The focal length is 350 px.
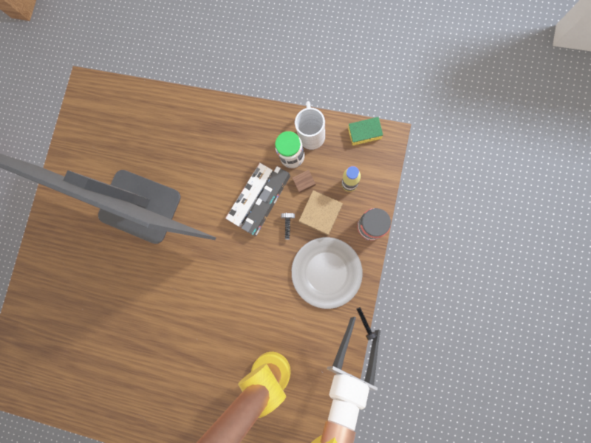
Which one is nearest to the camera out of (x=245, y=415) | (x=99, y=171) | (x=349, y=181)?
(x=245, y=415)

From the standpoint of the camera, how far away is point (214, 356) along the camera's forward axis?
0.98 meters

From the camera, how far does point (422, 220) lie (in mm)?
1582

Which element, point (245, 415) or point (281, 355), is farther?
point (281, 355)

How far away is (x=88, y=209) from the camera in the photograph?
1070 millimetres

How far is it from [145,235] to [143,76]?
1.14 m

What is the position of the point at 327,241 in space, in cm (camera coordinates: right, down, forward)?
(8.9, 5.6, 97.6)

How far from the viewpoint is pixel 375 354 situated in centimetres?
76.4

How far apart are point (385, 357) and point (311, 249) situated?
32.60 inches

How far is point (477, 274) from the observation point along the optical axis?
1534mm

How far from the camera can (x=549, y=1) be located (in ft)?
5.37

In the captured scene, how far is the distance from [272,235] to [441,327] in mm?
962

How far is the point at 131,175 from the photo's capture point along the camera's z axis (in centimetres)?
105.8

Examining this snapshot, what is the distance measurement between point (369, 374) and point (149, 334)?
63.1 cm

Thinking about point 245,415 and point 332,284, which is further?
point 332,284

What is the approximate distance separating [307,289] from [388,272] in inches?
28.05

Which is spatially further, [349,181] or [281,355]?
[281,355]

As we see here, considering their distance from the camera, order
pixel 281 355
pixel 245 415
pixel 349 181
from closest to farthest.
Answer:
pixel 245 415 → pixel 349 181 → pixel 281 355

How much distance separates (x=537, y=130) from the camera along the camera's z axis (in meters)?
1.58

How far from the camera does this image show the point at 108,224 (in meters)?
1.05

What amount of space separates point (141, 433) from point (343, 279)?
0.70 metres

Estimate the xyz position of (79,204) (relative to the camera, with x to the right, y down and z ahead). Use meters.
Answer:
(-0.657, -0.051, 1.074)

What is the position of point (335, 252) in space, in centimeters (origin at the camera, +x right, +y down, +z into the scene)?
(11.0, 8.7, 97.9)
